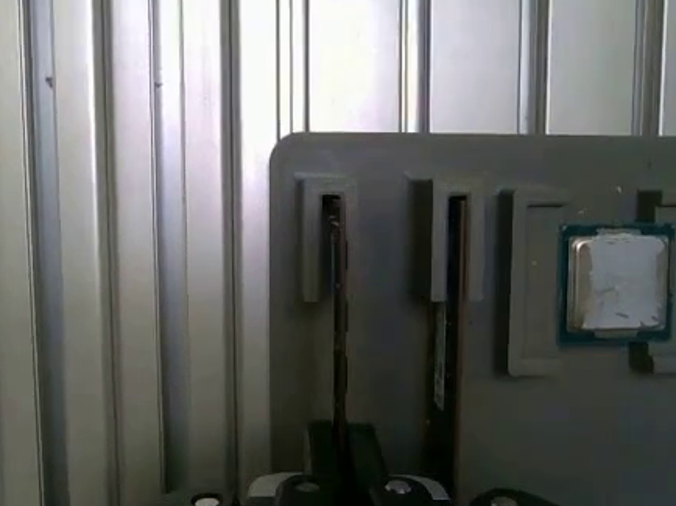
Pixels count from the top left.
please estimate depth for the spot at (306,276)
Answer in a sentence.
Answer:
The spot at (306,276) lies at roughly 18.1 centimetres from the camera.
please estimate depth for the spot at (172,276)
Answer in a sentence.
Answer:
The spot at (172,276) lies at roughly 19.4 centimetres from the camera.
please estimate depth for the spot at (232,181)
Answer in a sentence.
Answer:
The spot at (232,181) lies at roughly 19.4 centimetres from the camera.
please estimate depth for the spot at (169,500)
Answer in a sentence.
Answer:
The spot at (169,500) lies at roughly 10.8 centimetres from the camera.
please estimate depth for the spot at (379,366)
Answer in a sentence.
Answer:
The spot at (379,366) lies at roughly 19.6 centimetres from the camera.
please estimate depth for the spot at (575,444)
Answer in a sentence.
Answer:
The spot at (575,444) lies at roughly 20.7 centimetres from the camera.
